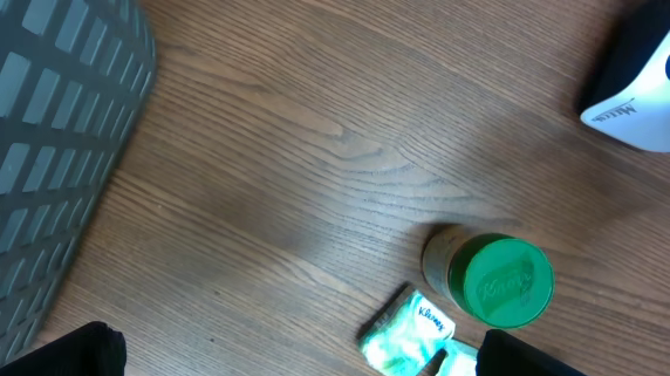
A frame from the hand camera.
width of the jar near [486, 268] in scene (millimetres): 61
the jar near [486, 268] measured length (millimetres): 100
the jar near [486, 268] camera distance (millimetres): 264
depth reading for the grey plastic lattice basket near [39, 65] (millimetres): 162
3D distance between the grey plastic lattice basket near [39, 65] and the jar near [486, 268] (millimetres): 283
